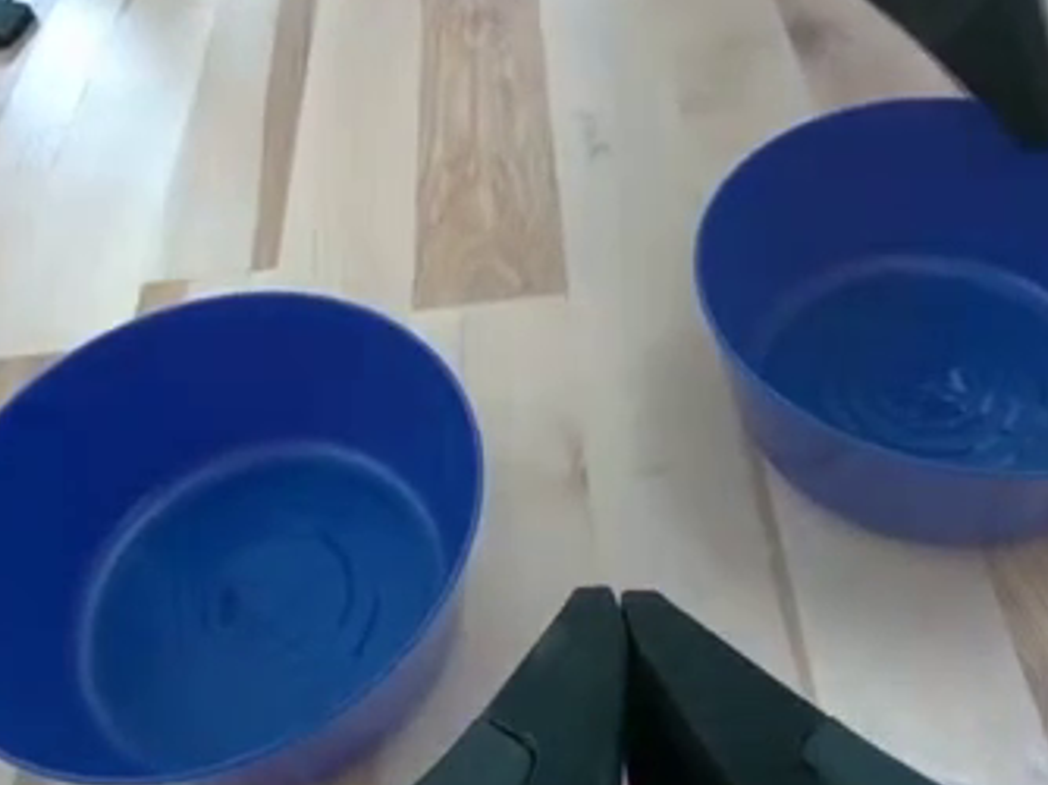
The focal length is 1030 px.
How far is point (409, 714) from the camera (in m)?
0.22
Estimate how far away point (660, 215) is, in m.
0.32
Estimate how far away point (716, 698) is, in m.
0.08
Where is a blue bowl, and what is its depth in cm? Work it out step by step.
Location: (205, 516)
Edge pixels: (184, 778), (210, 299)
Span in the image = sqrt((210 - 184)^2 + (778 - 299)^2) = 480 px
Actual span: about 11.0 cm
Distance from the camera = focal length * actual span / span in the image = 1030 * 11.0 / 480 = 23.6 cm
